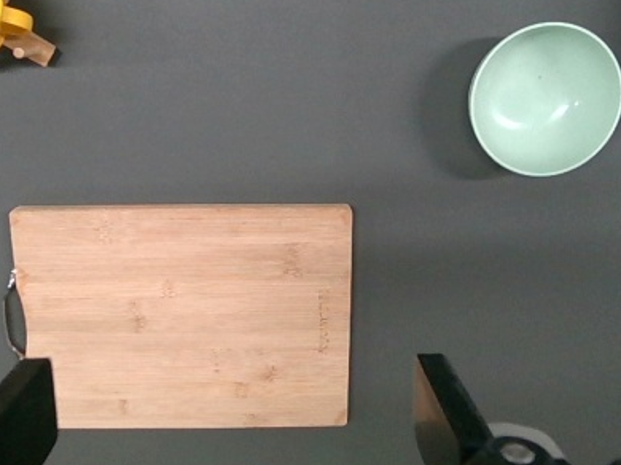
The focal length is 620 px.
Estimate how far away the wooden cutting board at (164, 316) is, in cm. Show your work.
Real span: about 32.6 cm
Edge pixels: (24, 316), (349, 316)
Span in pixels = 349 - 24 = 325 px
Depth = focal length * real span / span in pixels = 620 * 32.6 / 325 = 62.2 cm
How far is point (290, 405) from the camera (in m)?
0.641
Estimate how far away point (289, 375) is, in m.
0.632
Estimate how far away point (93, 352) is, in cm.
62.5
